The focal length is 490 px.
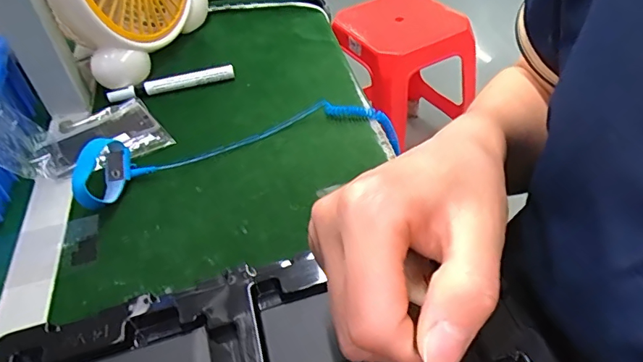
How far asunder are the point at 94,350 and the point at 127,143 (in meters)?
0.268

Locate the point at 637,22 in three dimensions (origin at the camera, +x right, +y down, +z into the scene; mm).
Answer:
(125, -63, 192)

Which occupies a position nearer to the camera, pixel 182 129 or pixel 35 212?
pixel 35 212

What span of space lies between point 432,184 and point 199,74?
17.02 inches

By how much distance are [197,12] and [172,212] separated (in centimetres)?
35.3

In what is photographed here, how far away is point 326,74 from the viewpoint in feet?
1.833

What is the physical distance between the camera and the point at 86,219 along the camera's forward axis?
16.79 inches

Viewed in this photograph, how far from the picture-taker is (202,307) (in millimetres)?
265

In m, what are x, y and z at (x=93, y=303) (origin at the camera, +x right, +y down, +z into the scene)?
(-0.172, 0.093, 0.366)

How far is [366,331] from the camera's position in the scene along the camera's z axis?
0.157m

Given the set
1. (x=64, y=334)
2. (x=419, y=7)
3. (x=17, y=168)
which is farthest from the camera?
(x=419, y=7)

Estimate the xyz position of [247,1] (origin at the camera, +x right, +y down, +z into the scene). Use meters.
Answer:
(-0.106, -0.257, 0.693)

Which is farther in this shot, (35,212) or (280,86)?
(280,86)

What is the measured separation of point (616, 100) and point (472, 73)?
4.011 ft

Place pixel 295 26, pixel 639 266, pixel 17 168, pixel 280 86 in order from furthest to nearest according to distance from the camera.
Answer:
pixel 295 26 → pixel 280 86 → pixel 17 168 → pixel 639 266

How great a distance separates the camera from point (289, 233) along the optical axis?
41.5 centimetres

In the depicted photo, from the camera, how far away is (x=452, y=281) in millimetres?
158

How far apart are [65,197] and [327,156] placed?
0.805ft

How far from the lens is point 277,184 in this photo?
44.0 centimetres

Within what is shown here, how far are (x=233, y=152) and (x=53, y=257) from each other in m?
0.178

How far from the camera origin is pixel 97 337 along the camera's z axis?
0.262 metres

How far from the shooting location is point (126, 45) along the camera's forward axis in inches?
21.47

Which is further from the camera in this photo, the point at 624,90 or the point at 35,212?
the point at 35,212
